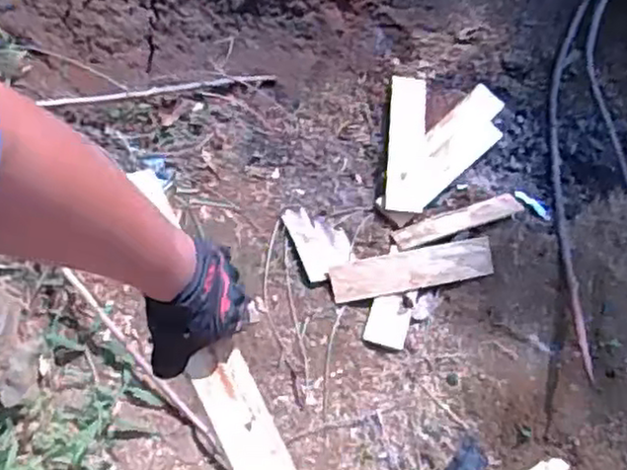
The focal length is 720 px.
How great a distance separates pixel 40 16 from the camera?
1.58 metres

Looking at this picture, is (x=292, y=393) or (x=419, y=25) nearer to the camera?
(x=292, y=393)

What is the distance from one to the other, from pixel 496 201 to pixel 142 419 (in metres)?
0.99

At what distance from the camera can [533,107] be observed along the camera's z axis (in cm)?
200.2

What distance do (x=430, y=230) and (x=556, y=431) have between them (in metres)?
0.54

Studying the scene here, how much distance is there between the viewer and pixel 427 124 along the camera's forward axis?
1901mm

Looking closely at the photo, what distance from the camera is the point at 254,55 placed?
182.6 cm

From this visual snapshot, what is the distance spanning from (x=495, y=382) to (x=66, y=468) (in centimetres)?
90.3

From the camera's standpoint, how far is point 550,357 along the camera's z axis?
1588 mm

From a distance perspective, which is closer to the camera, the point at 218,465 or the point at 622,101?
the point at 218,465

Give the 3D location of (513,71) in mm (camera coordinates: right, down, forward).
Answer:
(561, -457, 2018)

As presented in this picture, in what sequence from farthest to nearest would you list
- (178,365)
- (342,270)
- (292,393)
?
(342,270)
(292,393)
(178,365)

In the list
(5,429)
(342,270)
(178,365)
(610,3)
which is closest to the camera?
(178,365)

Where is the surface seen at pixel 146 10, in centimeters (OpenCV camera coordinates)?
(-39.4, -53.0, 169.6)

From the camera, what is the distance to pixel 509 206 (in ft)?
5.84

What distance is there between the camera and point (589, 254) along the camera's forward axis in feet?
5.74

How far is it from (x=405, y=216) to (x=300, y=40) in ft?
1.77

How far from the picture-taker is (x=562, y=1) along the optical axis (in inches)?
84.44

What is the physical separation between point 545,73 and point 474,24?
25.2 cm

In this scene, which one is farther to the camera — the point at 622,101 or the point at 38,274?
the point at 622,101

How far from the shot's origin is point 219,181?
5.532 ft

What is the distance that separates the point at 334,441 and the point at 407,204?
0.62m

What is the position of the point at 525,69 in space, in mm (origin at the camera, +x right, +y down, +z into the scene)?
(600, -467, 2039)
